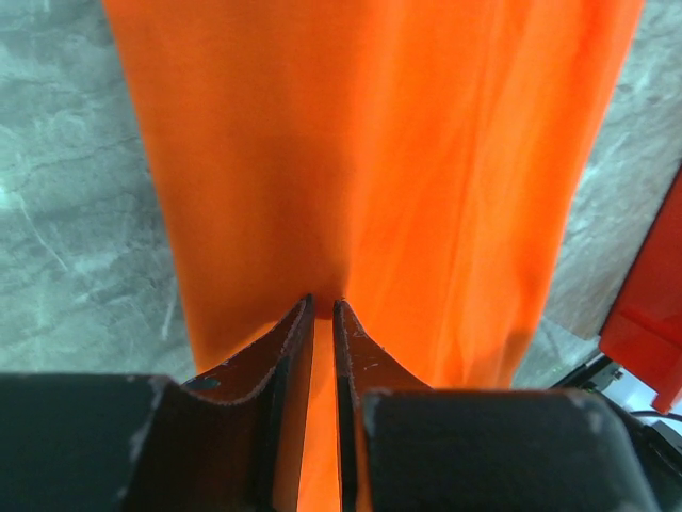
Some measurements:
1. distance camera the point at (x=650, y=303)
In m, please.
Somewhere near 0.355 metres.
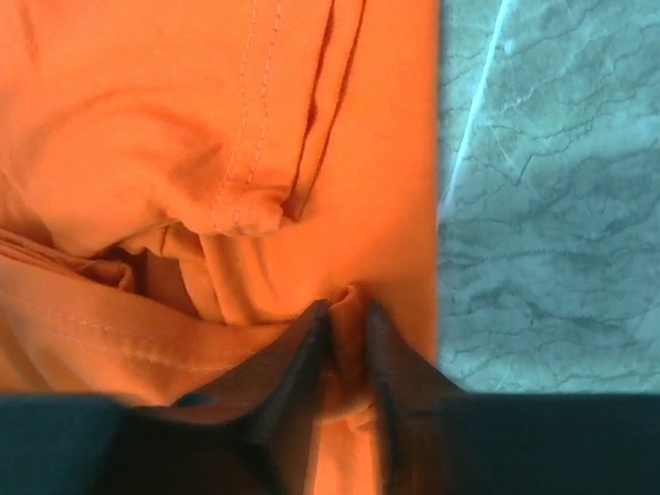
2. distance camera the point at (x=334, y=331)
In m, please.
Somewhere near 0.145 metres.
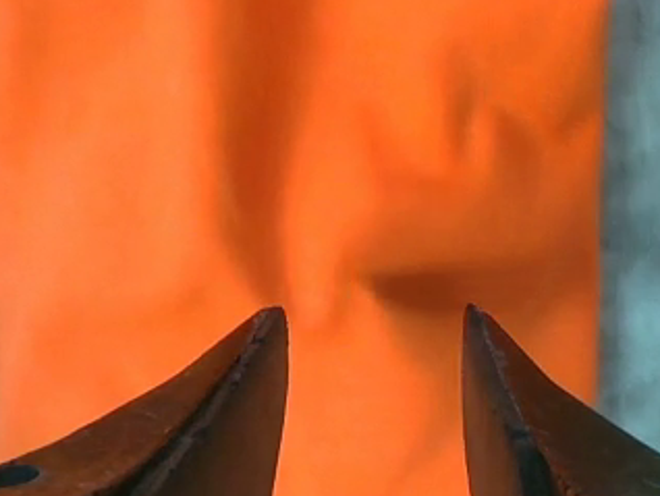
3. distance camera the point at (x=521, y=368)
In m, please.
Somewhere near 0.110 metres.
